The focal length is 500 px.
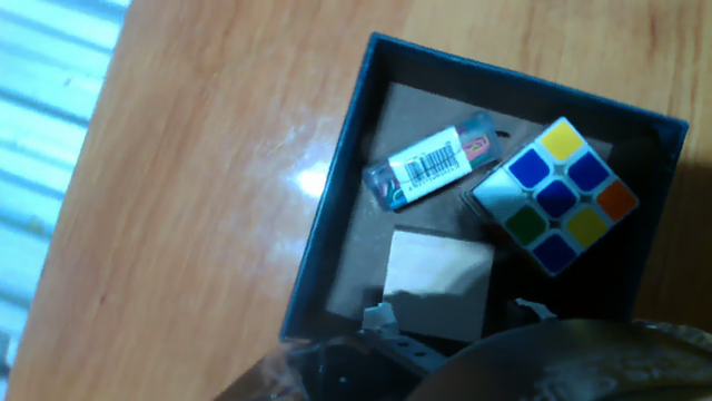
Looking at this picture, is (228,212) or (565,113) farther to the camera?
(228,212)

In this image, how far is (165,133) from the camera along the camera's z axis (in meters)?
0.30

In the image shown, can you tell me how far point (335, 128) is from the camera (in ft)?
0.96

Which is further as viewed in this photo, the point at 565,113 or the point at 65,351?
the point at 65,351

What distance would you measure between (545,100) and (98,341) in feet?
0.92

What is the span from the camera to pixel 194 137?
296 millimetres

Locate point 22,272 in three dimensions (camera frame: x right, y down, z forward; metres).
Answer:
(-0.208, 0.042, 0.308)

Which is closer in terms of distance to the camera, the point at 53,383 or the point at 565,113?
the point at 565,113

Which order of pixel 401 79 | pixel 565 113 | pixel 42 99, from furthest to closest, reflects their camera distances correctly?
pixel 42 99 → pixel 401 79 → pixel 565 113

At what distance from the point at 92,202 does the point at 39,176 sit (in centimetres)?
4.3

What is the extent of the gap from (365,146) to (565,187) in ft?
0.34

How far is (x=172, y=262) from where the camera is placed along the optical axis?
295mm

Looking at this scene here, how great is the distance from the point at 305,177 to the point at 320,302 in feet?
0.24

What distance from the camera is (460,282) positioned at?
24.8 cm

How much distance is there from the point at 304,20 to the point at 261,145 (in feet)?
0.25

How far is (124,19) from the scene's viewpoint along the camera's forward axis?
301 millimetres

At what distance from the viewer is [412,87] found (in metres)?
0.29

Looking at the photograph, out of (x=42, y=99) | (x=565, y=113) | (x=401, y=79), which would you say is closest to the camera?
(x=565, y=113)

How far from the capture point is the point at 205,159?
0.970ft

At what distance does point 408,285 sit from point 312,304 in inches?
1.92

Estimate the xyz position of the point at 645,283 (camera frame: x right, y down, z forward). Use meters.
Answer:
(0.159, 0.045, 0.286)

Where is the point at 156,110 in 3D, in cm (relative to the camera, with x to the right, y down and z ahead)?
(-12.2, -5.5, 29.7)

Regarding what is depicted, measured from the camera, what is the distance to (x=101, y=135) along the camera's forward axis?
29.8 centimetres
